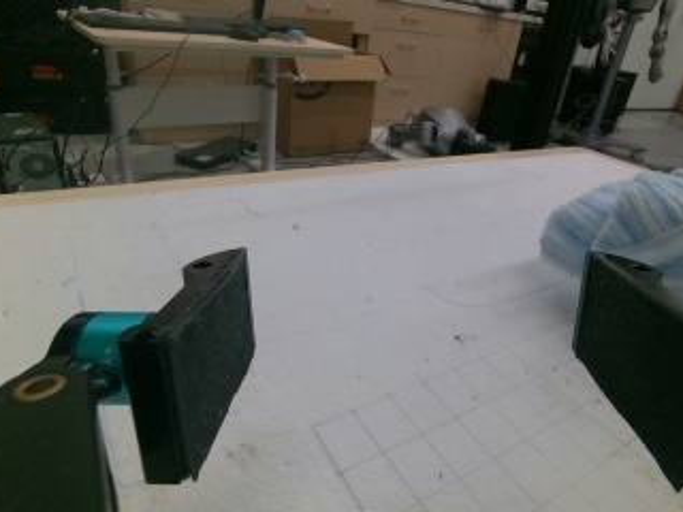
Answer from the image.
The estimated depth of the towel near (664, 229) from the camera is 24.2 centimeters.
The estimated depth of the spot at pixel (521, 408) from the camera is 21.2 centimeters.
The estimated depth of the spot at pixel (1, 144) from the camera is 137.0 centimeters.
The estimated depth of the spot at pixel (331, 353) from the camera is 23.6 centimeters.
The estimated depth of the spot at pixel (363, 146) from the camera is 268.7 centimeters.
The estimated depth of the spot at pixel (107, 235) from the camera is 31.9 centimeters.
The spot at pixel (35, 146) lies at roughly 141.8 centimeters from the camera.
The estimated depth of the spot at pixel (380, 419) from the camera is 20.1 centimeters.
